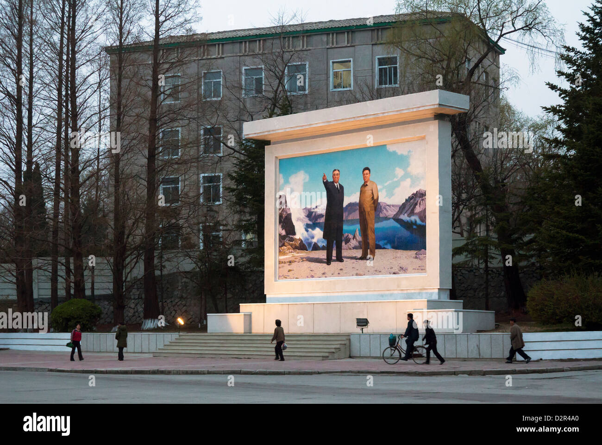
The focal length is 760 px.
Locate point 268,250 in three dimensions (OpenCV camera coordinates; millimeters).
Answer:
(-1534, 1313, 36156)

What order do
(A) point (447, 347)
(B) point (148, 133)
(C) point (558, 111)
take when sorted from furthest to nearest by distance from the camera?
(B) point (148, 133) > (C) point (558, 111) > (A) point (447, 347)

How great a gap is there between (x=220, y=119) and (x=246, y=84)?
3.08 m

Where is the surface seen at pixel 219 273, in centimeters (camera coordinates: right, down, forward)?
(-473, 295, 4419)

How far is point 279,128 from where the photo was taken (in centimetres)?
3566

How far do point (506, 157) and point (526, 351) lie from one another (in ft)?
69.5

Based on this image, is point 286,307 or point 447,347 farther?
point 286,307

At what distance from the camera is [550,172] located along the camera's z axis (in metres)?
32.7

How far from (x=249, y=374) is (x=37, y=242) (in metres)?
23.4

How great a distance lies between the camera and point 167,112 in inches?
1634

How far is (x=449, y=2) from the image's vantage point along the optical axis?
126ft

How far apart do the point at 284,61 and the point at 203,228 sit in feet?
49.4

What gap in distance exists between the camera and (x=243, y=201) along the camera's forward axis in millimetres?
43969

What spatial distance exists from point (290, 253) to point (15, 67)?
19531 millimetres

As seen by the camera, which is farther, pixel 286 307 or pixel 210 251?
pixel 210 251

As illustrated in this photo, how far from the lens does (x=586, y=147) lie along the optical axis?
29859mm

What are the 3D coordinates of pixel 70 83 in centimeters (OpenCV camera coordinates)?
(-1219, -739, 4012)

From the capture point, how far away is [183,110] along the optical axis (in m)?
41.5

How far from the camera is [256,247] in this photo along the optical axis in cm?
4319

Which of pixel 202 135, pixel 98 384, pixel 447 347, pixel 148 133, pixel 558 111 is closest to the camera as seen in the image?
pixel 98 384

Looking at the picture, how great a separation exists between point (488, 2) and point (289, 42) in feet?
58.6

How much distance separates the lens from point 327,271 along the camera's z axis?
111 feet

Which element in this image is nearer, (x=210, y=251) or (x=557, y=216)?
(x=557, y=216)
